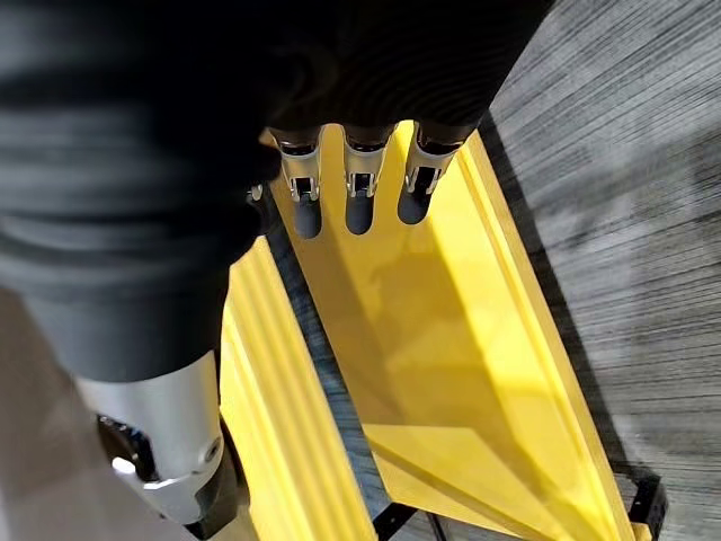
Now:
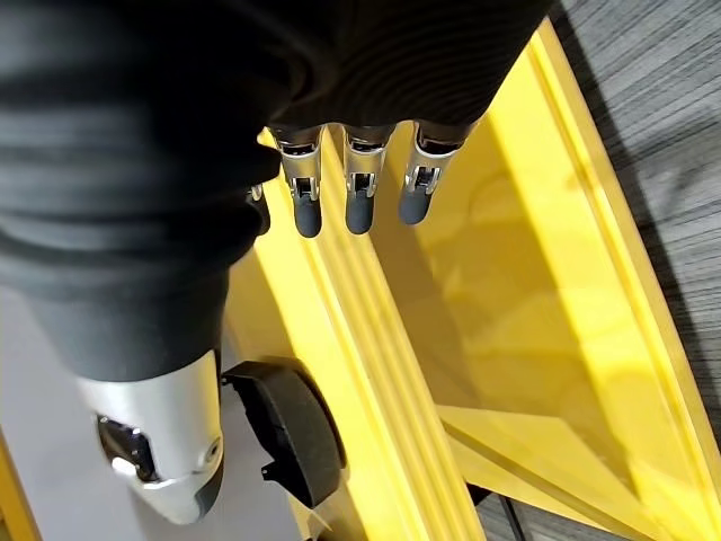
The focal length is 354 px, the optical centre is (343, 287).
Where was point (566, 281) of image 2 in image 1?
[470, 299]
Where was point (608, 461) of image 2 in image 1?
[513, 467]
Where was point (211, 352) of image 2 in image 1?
on the gripper
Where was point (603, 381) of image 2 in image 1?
[504, 390]
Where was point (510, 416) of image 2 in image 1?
[429, 430]
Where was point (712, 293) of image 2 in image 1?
[594, 309]
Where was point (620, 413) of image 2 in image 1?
[520, 420]
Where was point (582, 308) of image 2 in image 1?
[485, 323]
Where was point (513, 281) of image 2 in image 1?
[426, 299]
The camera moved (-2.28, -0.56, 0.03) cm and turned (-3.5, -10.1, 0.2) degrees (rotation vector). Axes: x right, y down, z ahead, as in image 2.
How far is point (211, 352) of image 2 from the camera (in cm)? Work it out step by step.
Match in image 1: it moves with the camera, so can't triangulate
Depth by eye ≈ 6.9 cm
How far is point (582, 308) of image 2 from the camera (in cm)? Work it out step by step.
Match in image 1: (485, 323)
Lens distortion: small
With the camera's turn undone = (485, 323) rotated by (3.5, 10.1, -0.2) degrees = (563, 303)
Shift in x = 563 - 582 = -19 px
Pixels from centre = 563 - 343 = 220 px
Depth = (focal length * move right - pixels from centre * move ahead) / shift = (354 * (-2.28) - 220 * 0.03) / (-19) = (-807.12 - 6.6) / (-19) = -813.72 / (-19) = 42.8 cm
